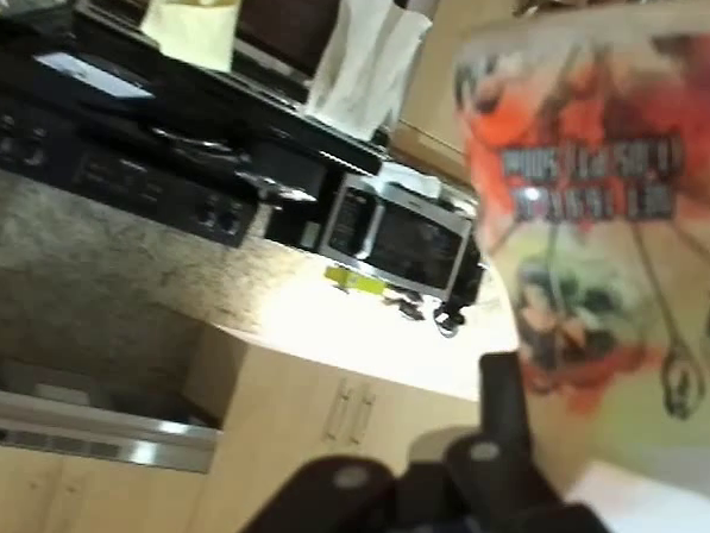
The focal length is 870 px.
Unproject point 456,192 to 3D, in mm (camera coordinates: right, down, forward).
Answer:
(270, -197, 2308)

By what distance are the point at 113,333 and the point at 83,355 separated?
0.312 ft

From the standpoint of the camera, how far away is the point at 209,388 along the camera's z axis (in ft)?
8.483

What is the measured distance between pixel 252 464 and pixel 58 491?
0.504 m

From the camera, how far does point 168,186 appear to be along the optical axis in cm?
243.5

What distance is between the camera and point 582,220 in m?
0.116

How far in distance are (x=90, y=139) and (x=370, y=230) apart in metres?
0.729

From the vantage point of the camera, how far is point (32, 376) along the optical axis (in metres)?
2.402

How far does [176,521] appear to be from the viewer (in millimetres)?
2472

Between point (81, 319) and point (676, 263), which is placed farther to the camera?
point (81, 319)

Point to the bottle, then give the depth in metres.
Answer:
(670, 282), 0.114 metres

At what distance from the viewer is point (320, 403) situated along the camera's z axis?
2.635 meters

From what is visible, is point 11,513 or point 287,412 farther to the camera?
point 287,412

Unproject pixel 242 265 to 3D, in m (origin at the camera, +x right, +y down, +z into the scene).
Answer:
(-0.326, 0.001, 2.690)

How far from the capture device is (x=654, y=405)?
0.392 ft

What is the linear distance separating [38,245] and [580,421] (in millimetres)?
2476

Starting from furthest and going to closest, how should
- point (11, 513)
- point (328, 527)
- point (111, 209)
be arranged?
1. point (111, 209)
2. point (11, 513)
3. point (328, 527)

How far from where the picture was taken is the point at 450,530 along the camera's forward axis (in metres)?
0.114
